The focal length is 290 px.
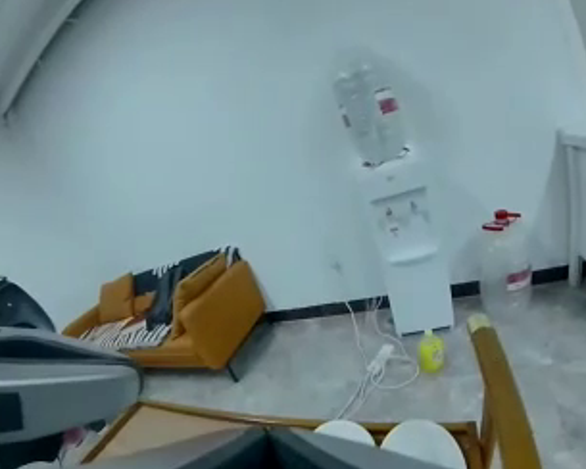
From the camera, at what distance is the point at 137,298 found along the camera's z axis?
6.931 ft

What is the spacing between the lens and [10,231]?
198.8 centimetres

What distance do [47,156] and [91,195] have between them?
0.694m

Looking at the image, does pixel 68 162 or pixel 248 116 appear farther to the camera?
pixel 68 162

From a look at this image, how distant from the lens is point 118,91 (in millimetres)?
1745

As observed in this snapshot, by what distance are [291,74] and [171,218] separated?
121.9 cm

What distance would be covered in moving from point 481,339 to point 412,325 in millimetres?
1251

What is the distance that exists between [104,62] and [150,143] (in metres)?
0.711

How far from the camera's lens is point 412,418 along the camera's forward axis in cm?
94.1

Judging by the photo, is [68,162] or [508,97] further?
[68,162]

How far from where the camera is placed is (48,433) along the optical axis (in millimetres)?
88

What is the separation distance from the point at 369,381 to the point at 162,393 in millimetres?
1327

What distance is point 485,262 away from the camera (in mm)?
1299

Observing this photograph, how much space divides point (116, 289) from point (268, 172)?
5.528 ft

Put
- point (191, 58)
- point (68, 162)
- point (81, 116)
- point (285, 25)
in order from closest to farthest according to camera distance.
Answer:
point (285, 25) < point (191, 58) < point (81, 116) < point (68, 162)

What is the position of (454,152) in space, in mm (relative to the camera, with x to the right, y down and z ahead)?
(776, -412, 1330)

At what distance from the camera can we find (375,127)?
3.990 feet

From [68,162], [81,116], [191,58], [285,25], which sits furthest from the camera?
[68,162]

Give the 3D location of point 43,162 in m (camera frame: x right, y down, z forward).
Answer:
(-2.316, -0.782, 2.200)

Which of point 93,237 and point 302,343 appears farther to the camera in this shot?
point 93,237

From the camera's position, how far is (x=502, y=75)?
1.145 meters

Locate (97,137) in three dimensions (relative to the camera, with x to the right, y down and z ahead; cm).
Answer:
(-145.7, -79.1, 192.1)

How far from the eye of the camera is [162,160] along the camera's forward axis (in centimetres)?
183.4
